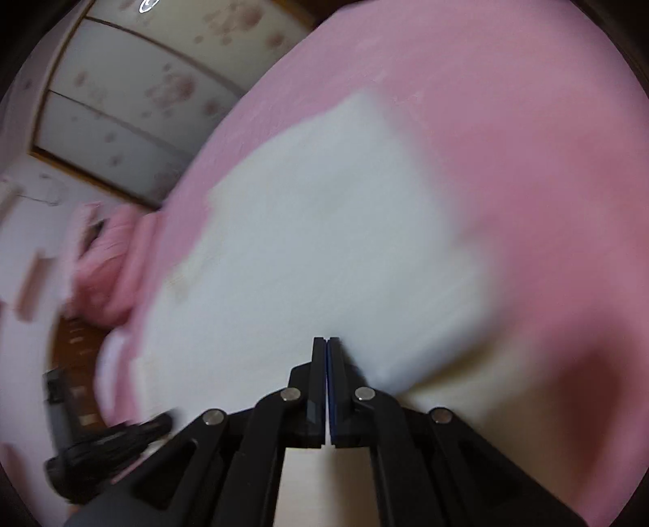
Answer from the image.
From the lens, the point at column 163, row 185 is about 1.82m away.
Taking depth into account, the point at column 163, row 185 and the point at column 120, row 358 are 1.78m apart.
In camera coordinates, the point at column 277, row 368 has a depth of 0.14m.
